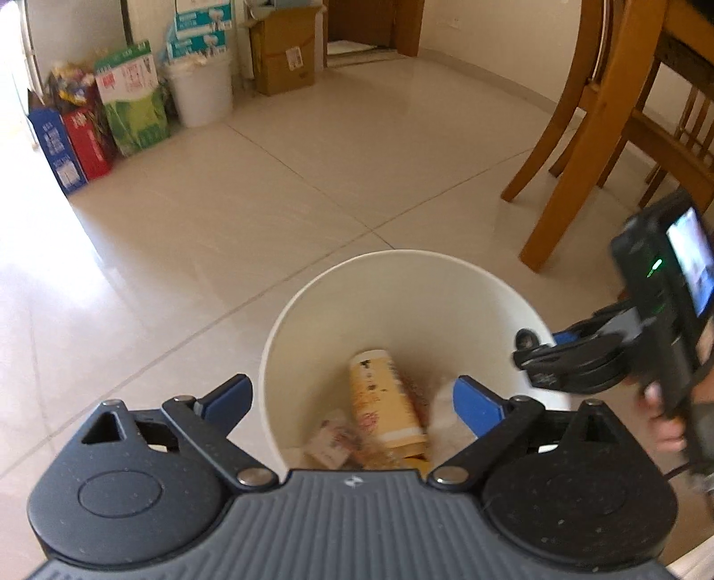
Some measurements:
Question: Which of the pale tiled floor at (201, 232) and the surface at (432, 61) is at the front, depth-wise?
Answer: The pale tiled floor at (201, 232)

